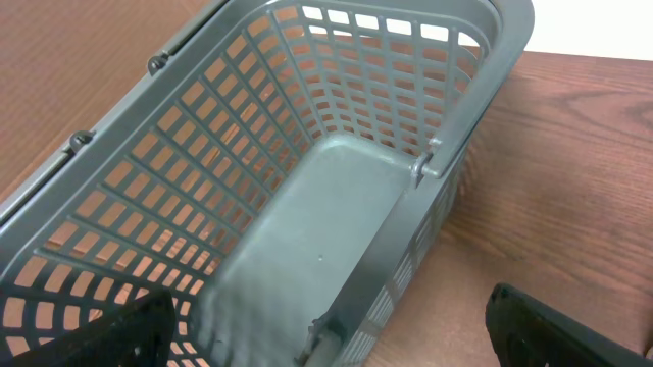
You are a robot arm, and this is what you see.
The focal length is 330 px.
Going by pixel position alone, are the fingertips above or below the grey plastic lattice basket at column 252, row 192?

below

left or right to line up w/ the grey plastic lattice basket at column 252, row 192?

left

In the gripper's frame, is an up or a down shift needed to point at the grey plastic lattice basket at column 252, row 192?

down

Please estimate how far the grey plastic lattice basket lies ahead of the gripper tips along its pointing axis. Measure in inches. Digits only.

13.0

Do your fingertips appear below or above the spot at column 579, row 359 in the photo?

above

